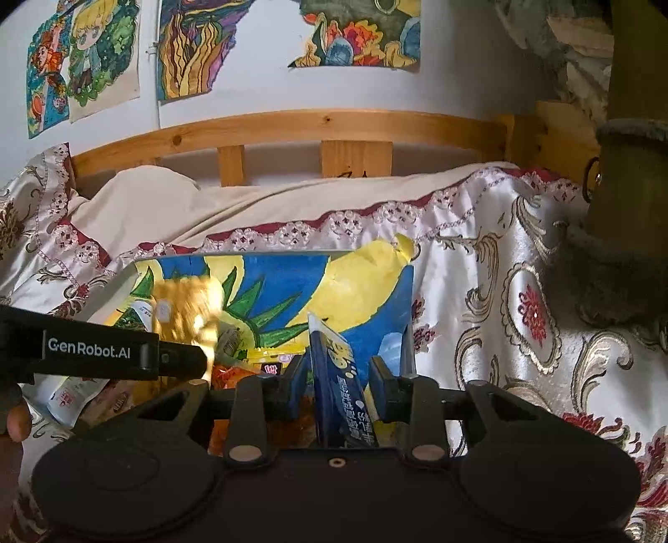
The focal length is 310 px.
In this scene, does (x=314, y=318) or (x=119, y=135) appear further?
(x=119, y=135)

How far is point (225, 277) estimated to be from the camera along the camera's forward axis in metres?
0.34

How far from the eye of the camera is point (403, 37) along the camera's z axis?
0.42 m

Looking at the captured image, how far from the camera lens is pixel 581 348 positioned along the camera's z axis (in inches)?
6.91

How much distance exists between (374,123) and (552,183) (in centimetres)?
29.3

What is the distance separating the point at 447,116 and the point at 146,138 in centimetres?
55.8

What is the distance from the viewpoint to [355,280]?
304 millimetres

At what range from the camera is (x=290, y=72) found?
0.47 metres

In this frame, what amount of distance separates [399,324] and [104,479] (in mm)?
210

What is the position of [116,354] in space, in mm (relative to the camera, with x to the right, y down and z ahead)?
(-81, 24, 91)

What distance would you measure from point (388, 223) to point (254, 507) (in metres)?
0.36

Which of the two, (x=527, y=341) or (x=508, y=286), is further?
(x=508, y=286)

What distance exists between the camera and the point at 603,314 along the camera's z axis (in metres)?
0.16

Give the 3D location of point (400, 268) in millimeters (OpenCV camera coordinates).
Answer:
(56, -18, 279)

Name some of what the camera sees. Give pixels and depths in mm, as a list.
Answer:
- blue stick pack [336, 376]: 137 mm
- bedspread [522, 293]: 198 mm

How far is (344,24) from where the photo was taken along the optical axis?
1.343 ft

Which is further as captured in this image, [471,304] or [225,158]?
[225,158]

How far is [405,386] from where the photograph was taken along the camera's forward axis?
0.10 m
